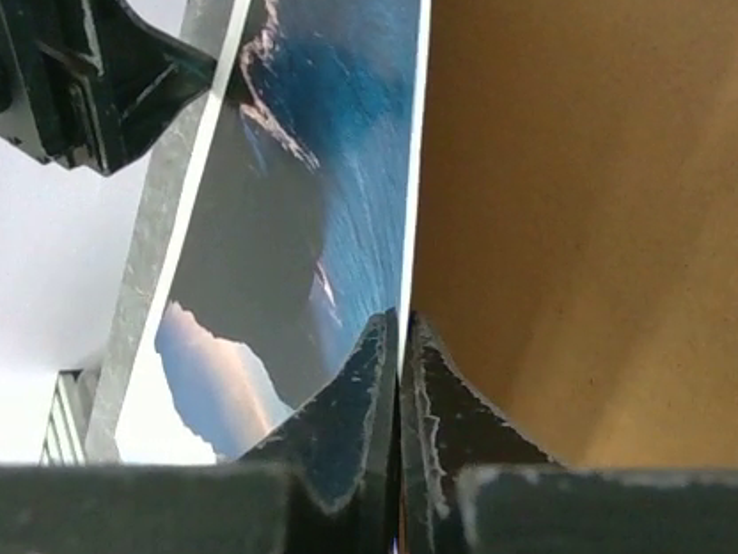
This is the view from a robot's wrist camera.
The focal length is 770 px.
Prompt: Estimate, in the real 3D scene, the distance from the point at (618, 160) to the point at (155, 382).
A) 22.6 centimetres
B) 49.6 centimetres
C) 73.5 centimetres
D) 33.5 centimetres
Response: D

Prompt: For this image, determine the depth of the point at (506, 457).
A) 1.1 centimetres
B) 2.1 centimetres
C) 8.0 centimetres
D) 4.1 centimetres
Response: C

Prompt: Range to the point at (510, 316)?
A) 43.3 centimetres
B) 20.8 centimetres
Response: B

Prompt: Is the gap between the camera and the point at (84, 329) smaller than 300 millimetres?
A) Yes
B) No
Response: B

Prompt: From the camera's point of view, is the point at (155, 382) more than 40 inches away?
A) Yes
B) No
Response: B

